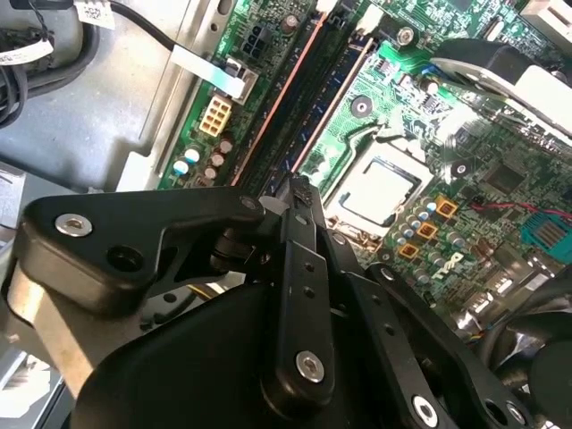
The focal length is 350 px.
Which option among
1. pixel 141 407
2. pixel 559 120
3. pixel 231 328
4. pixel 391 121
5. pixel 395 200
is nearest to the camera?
pixel 141 407

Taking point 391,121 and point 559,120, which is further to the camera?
point 391,121

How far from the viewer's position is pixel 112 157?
21.6 centimetres

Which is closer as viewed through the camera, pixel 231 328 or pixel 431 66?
pixel 231 328

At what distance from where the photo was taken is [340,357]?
78 millimetres

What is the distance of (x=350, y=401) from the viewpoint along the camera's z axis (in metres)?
0.068

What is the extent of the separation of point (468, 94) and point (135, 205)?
162 mm

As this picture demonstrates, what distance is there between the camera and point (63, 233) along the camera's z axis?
2.62 inches

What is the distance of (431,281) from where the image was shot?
0.849 feet

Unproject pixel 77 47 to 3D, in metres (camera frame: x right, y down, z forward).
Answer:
(-0.109, -0.087, 0.183)

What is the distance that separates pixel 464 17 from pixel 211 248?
0.547 feet

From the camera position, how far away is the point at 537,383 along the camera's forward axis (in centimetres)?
18.1

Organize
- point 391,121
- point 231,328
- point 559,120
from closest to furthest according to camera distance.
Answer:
point 231,328
point 559,120
point 391,121

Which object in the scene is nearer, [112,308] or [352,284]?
[112,308]

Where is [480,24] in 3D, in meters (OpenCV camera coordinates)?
(0.097, -0.094, 0.173)

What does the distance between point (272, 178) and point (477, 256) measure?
160 mm

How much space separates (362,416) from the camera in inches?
2.60

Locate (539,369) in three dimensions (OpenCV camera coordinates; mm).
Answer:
(133, 81, 183)

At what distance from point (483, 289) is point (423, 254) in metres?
0.063

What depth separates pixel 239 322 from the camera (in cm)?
7.5

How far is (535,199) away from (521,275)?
51mm

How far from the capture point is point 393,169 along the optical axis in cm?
20.5
